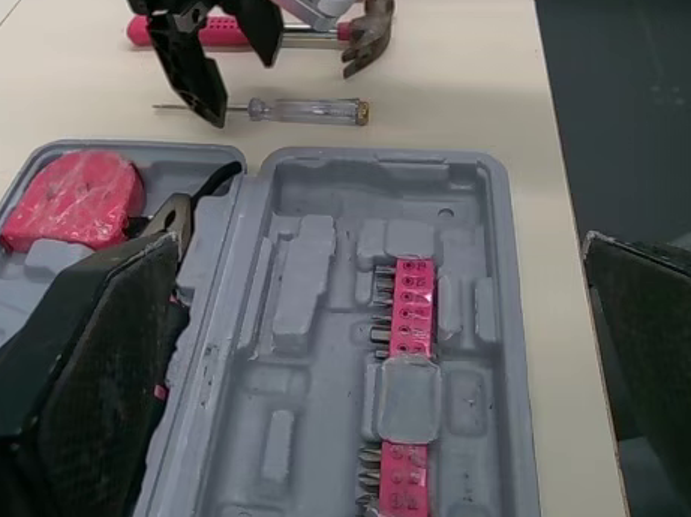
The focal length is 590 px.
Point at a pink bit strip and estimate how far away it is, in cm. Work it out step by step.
Location: (412, 310)
Opposite edges: (394, 307), (432, 309)
Apparent span = √((432 - 394)² + (309 - 307)²) = 38 px
True span ≈ 1.5 cm
Depth = focal length · true span / apparent span = 590 · 1.5 / 38 = 23.3 cm
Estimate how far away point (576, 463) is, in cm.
21.0
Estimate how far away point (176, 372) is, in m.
0.228
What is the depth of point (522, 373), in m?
0.216
